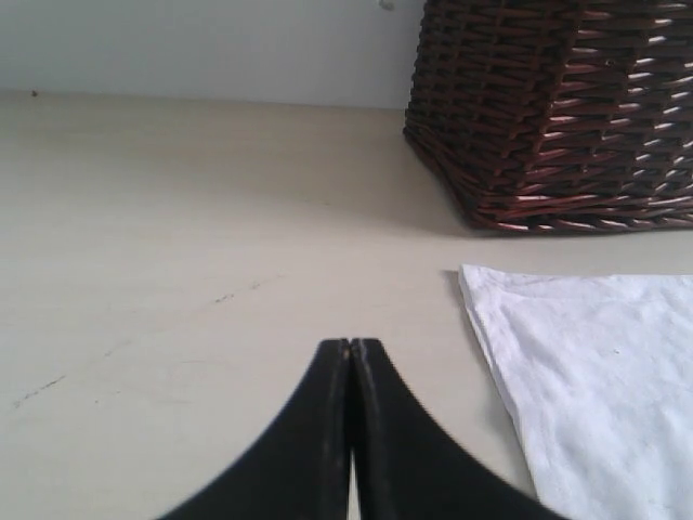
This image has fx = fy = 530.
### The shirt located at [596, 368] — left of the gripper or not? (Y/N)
N

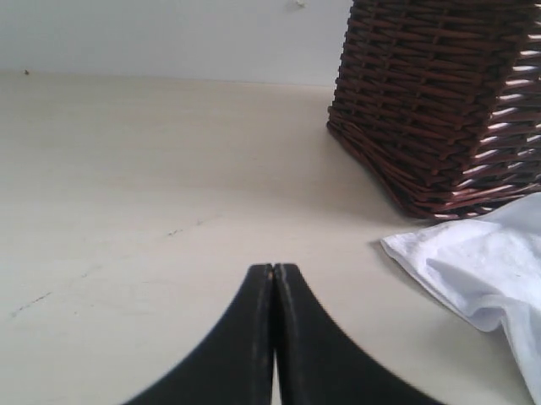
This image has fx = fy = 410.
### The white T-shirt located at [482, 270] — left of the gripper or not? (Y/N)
N

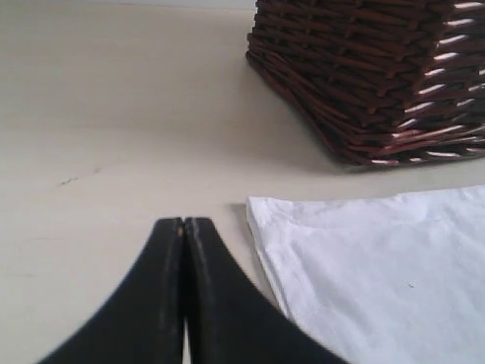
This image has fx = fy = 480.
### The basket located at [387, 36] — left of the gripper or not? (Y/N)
N

